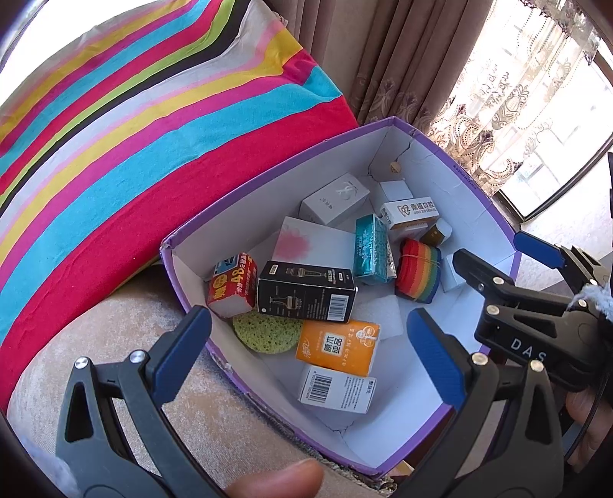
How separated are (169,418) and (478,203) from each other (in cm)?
35.1

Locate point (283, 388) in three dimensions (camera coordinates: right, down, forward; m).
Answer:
(-0.027, 0.152, 0.207)

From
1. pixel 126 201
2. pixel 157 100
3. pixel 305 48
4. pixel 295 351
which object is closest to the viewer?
pixel 126 201

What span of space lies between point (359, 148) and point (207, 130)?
0.580 feet

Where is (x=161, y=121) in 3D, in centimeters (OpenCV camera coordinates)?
(-17.8, -14.1, 21.5)

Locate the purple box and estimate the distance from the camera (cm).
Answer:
(494, 215), 22.4 cm

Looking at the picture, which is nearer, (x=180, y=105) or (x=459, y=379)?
(x=459, y=379)

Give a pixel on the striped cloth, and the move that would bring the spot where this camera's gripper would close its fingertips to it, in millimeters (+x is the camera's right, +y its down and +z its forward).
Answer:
(134,126), offset (-218, -175, 78)

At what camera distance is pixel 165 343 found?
72 mm

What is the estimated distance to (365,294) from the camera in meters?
0.26

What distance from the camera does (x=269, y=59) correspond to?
0.28m

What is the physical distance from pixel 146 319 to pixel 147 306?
15 millimetres

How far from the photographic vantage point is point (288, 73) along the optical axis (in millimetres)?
280

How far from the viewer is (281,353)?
22.3cm

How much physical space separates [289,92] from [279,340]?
29.3 centimetres

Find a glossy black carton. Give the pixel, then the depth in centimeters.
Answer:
(307, 291), 19.5 centimeters

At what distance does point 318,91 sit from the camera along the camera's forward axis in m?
0.28

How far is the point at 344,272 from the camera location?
0.22 meters

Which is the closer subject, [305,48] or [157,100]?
[157,100]

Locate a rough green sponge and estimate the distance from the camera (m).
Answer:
(264, 331), 0.223 m

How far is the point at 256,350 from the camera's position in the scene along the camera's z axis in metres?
0.21
